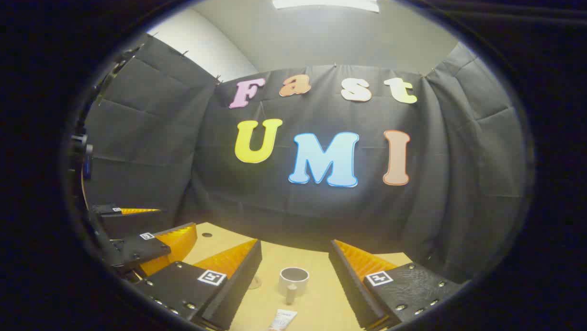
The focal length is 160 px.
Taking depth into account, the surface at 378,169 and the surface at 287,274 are 24.5 inches apart.
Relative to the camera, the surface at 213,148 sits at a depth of 38.2 inches.
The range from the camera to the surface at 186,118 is 34.5 inches.
